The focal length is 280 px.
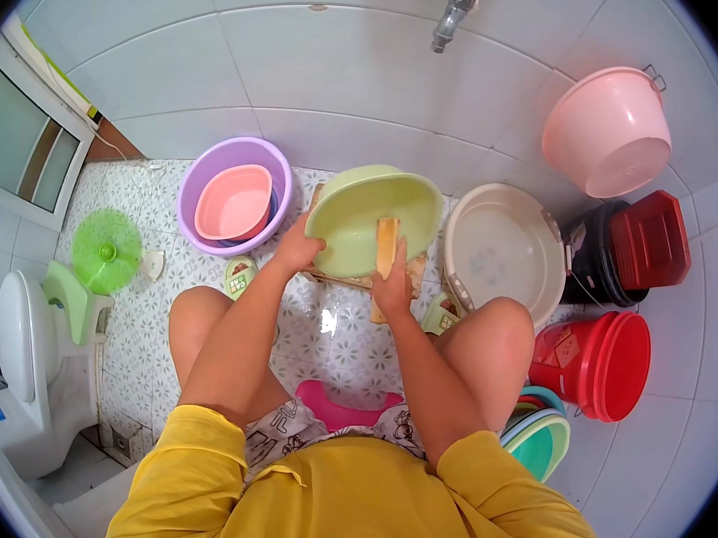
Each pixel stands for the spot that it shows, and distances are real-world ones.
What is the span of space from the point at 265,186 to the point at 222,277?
325 millimetres

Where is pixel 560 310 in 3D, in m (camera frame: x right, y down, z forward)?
(0.790, 0.160, 0.870)

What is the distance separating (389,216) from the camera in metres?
0.561

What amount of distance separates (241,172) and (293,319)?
0.445m

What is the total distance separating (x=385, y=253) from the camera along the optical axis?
0.536 metres

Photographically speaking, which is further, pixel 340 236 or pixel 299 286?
pixel 299 286

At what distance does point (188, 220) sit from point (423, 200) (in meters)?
0.627

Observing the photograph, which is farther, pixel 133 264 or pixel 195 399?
pixel 133 264

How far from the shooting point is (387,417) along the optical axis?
0.458 metres

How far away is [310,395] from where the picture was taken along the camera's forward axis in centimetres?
68.1

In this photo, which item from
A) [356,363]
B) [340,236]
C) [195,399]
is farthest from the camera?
[356,363]

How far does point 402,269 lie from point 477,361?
207mm

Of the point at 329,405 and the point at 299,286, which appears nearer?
the point at 329,405

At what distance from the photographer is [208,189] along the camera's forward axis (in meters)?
0.676

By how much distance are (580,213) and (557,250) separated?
15.3 cm

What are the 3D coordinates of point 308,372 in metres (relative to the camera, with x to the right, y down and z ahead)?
(-0.147, 0.307, 0.774)

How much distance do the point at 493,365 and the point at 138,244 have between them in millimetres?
1123

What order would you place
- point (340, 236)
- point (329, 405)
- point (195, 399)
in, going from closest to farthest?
point (195, 399) → point (340, 236) → point (329, 405)

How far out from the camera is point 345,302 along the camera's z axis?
0.812 metres

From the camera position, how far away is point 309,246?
405 mm

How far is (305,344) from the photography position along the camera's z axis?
78.6 centimetres

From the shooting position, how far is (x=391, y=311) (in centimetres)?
43.6

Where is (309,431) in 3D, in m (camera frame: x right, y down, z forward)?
(-0.079, 0.265, 0.391)
